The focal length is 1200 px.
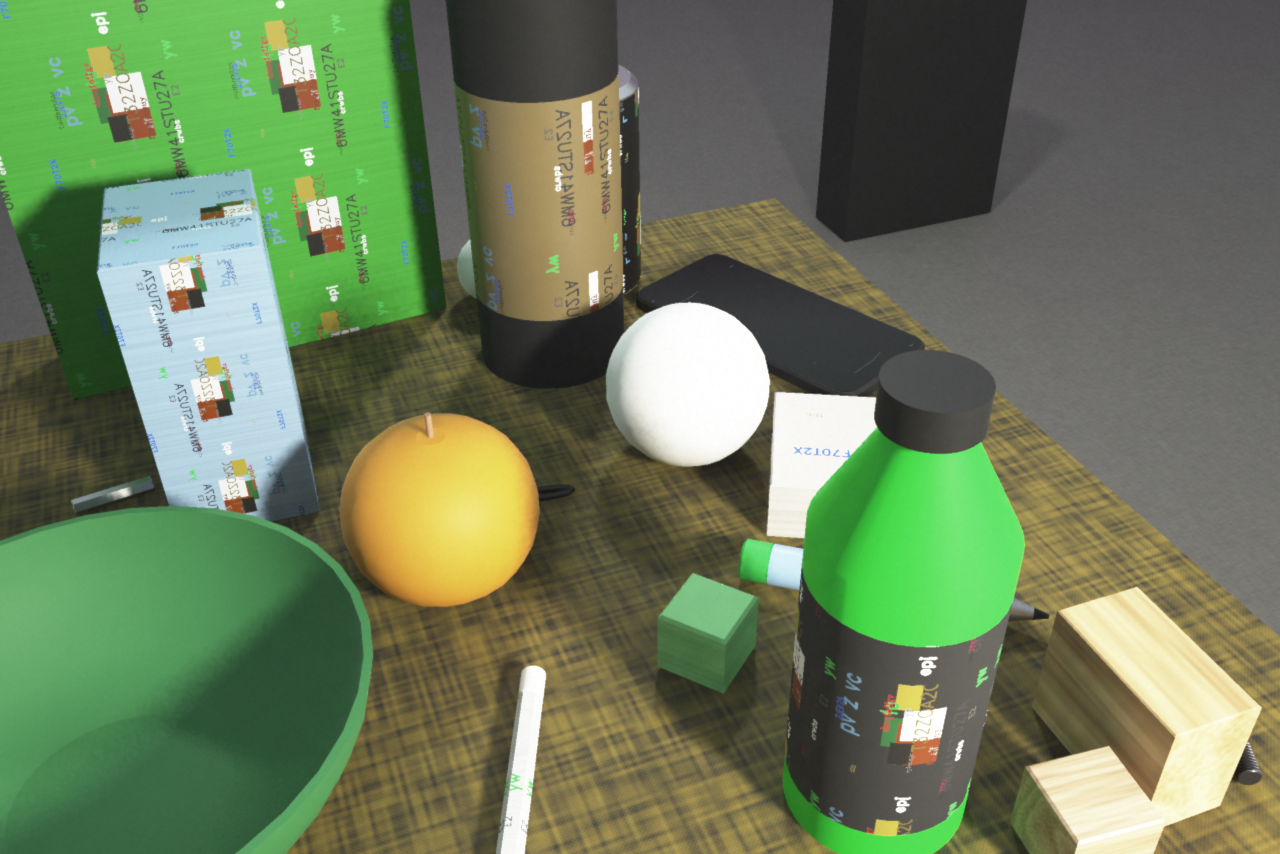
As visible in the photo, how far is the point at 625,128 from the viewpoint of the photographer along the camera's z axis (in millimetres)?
627

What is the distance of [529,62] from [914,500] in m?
0.290

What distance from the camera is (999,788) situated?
41.0 cm

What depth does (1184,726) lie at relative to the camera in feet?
1.206

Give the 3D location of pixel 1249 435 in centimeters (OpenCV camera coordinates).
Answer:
(85.6, 1.2, 168.8)

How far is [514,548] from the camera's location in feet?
1.507

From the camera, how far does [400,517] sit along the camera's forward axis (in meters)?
0.440

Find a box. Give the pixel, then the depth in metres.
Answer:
[206,344], 0.472 metres

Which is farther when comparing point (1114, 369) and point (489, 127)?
point (1114, 369)

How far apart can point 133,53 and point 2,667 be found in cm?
27.3

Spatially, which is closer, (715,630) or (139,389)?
(715,630)

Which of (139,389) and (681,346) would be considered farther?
(681,346)

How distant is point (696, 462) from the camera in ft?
1.752

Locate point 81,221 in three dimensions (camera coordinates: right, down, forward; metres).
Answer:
(-0.262, -0.096, 0.563)

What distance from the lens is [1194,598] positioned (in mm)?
483

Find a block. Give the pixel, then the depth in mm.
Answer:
(707,632), 432 mm

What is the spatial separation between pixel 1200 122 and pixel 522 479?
2598mm

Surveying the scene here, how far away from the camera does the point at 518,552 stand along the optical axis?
1.519 feet

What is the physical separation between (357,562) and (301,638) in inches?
1.51
